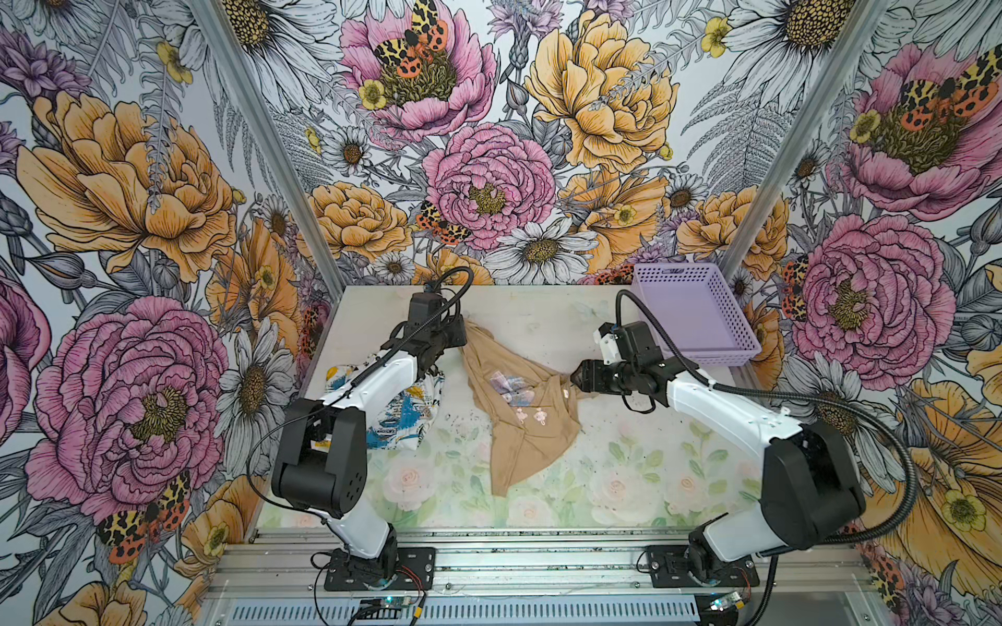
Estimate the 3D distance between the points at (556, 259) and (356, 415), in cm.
84.5
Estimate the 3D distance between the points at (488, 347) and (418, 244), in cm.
39.8
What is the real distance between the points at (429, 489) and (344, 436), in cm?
44.8
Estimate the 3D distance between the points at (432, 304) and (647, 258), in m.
0.746
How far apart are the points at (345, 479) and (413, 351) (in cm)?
23.9
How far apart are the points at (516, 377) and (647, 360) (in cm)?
41.7
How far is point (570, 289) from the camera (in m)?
1.281
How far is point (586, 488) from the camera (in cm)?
85.5
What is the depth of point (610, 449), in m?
0.911
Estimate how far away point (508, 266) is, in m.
1.217
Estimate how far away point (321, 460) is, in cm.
48.8
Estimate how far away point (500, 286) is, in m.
1.275
